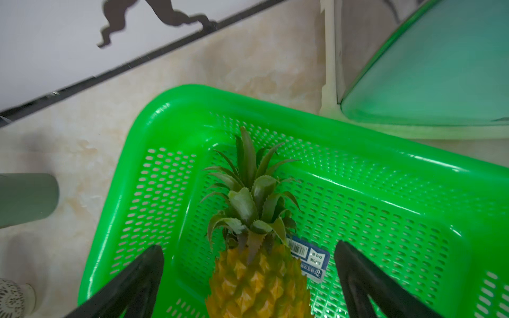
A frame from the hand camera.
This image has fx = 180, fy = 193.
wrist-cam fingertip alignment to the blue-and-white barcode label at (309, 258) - right 7.1 cm and down 11.0 cm
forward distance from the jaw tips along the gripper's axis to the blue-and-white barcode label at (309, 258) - 7.4 cm
